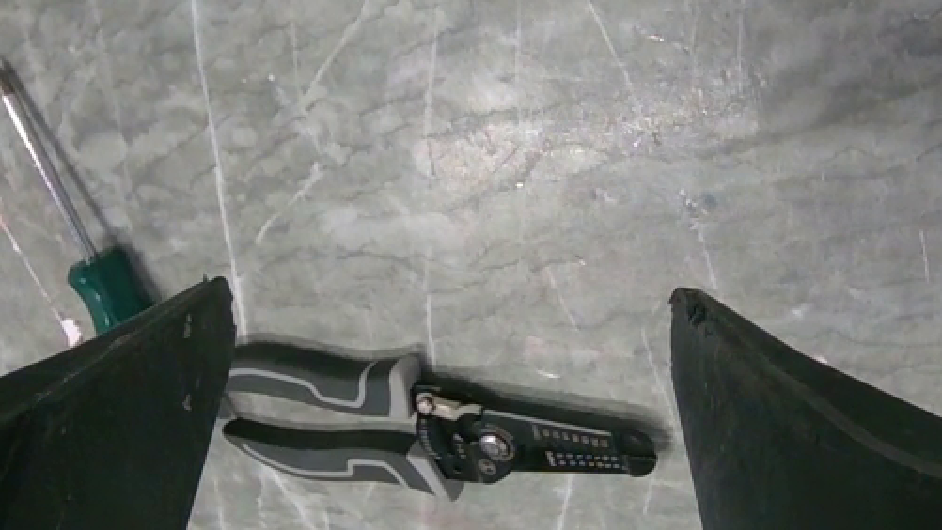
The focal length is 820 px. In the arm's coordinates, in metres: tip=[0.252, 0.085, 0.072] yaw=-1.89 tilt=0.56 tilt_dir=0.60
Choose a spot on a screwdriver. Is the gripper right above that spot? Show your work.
Screwdriver: at (106, 282)
Where the gripper would land: (572, 156)
Offset right in the image ~ -0.166 m
Offset up in the image ~ -0.083 m
Image right, in the arm's axes = (cos(yaw), sin(yaw)) = (cos(-1.89), sin(-1.89)) = (-0.314, -0.949)
Image up, in the arm's axes = (-sin(yaw), cos(yaw)) = (0.949, -0.314)
Move = offset right * image right + offset up * image up = -0.166 * (-0.314, -0.949) + (-0.083) * (0.949, -0.314) = (-0.027, 0.184) m
Target = tip + move = (0.252, 0.085) + (-0.027, 0.184) = (0.225, 0.269) m
Distance to move = sqrt((-0.027)**2 + 0.184**2) = 0.186 m
Lined up (within 0.02 m)? 0.186 >= 0.02, so no
